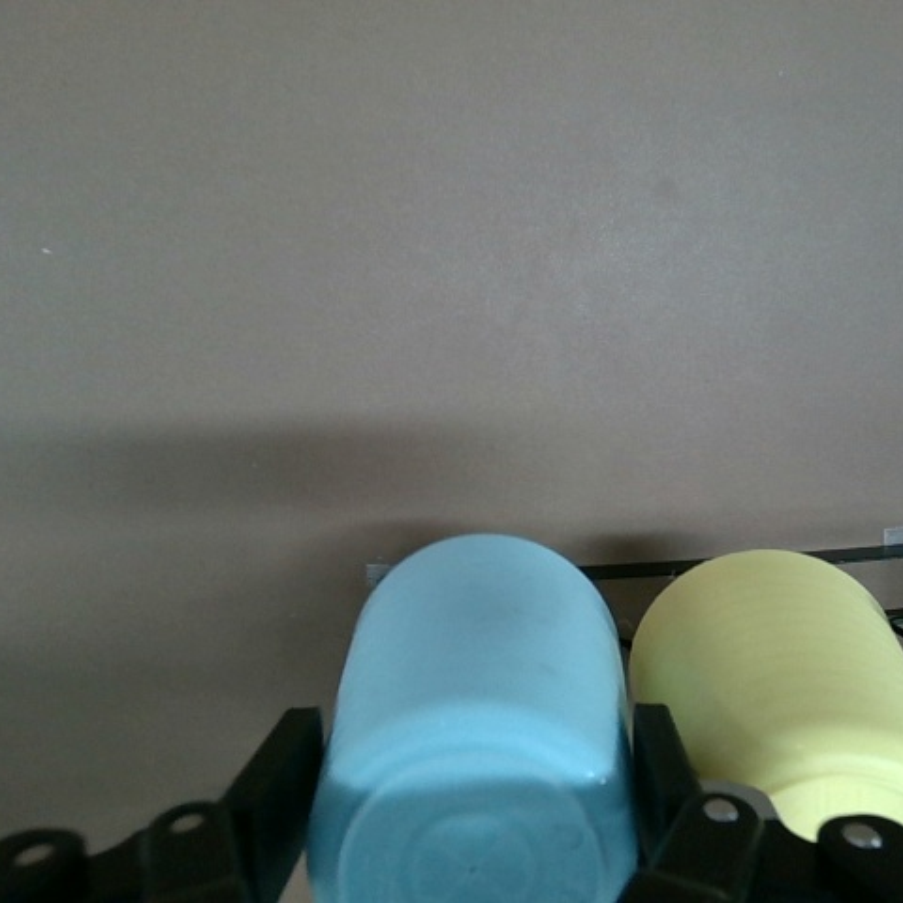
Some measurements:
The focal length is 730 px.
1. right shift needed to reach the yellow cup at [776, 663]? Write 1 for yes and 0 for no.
1
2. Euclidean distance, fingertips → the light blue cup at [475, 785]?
approximately 45 mm
